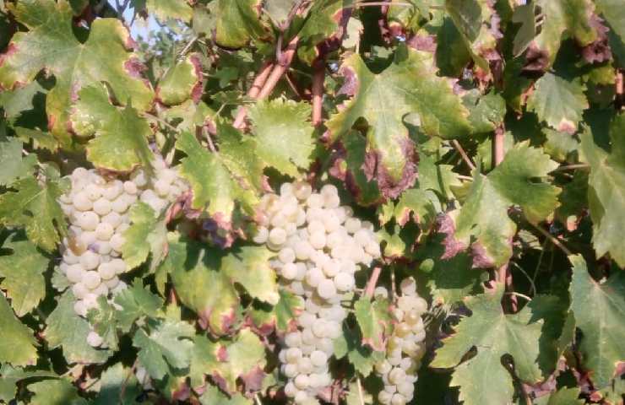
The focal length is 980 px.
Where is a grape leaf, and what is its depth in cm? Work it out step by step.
Location: (392, 111)
Edge pixels: (382, 192), (412, 51)
Size in the image = sqrt((412 - 382)^2 + (192 - 51)^2) = 144 px
Real size ≈ 13.2 cm
Distance = focal length * real size / size in the image = 980 * 13.2 / 144 = 89.8 cm
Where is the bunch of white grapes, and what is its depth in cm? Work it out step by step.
Location: (106, 229)
Edge pixels: (74, 310), (157, 156)
Size in the image = sqrt((157 - 74)^2 + (310 - 156)^2) = 175 px
Real size ≈ 16.5 cm
Distance = focal length * real size / size in the image = 980 * 16.5 / 175 = 92.4 cm
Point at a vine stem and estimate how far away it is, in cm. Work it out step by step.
Location: (317, 90)
Edge pixels: (316, 126), (319, 57)
Size in the image = sqrt((319 - 316)^2 + (126 - 57)^2) = 69 px
Real size ≈ 6.8 cm
Distance = focal length * real size / size in the image = 980 * 6.8 / 69 = 96.6 cm
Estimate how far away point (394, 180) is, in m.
0.87
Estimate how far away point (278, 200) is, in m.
0.93
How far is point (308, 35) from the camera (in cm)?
92.4
